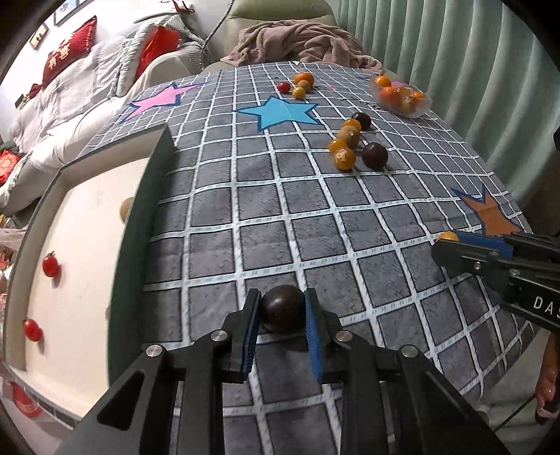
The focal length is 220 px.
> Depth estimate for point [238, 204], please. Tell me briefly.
17.1 cm or so.
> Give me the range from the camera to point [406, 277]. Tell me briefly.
Close to 13.6 cm.
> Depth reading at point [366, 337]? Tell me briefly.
Roughly 11.5 cm.
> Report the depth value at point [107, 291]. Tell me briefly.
Maybe 12.2 cm.
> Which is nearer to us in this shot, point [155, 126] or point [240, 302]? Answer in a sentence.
Pretty sure it's point [240, 302].
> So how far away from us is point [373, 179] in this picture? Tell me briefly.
Depth: 19.2 cm.
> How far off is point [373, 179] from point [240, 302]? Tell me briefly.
Looks like 16.5 cm.
